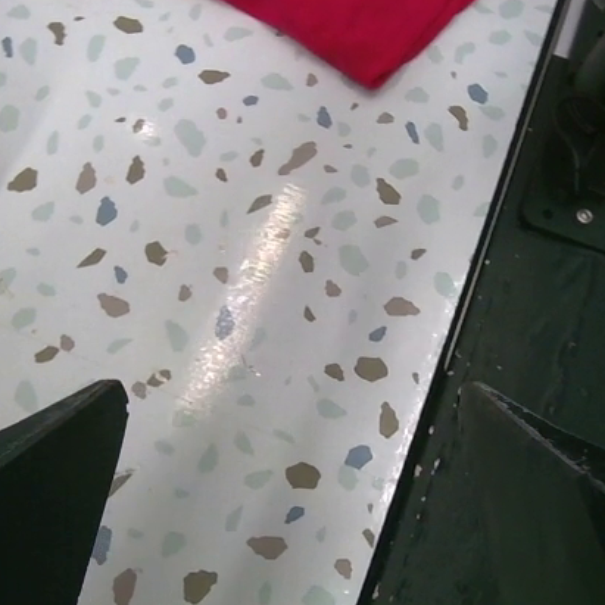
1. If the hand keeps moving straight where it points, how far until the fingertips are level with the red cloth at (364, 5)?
31.0 cm.
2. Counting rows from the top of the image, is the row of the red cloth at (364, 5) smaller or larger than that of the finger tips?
Smaller.
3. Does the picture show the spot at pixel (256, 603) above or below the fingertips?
Below.
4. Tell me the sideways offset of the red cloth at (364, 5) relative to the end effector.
Right by 3.7 cm.
